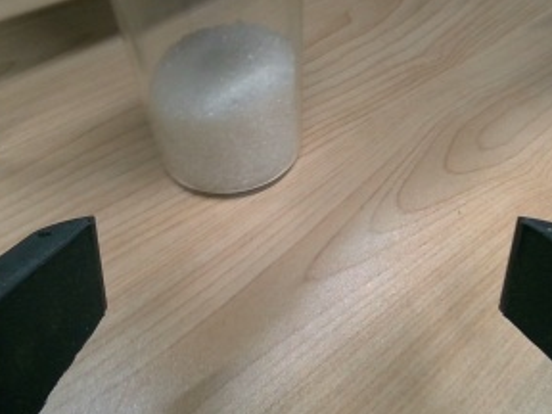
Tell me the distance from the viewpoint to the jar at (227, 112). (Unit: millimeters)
98 millimetres

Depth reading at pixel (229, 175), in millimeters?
112 millimetres

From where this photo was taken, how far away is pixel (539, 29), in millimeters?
179 millimetres

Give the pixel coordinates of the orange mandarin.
not in view

